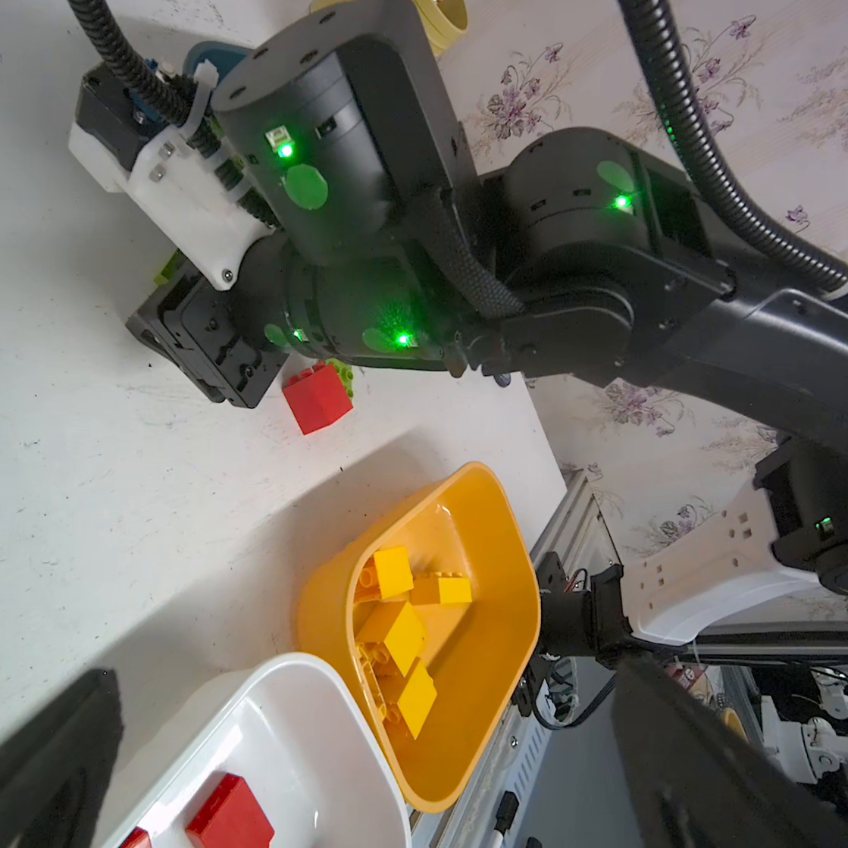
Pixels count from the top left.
From the hand's current position, the red lego seen at (318, 400) is to the left.
